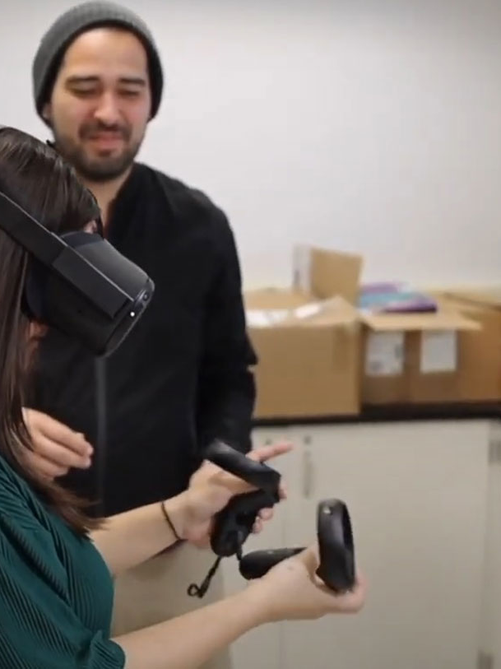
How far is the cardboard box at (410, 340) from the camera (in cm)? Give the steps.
Endpoints: (365, 327), (480, 327)
Actual size: about 31.3 cm
Apparent size = 480 - 365 = 115 px
Focal length: about 1150 px
Depth = focal length * actual size / apparent size = 1150 * 31.3 / 115 = 313.0 cm
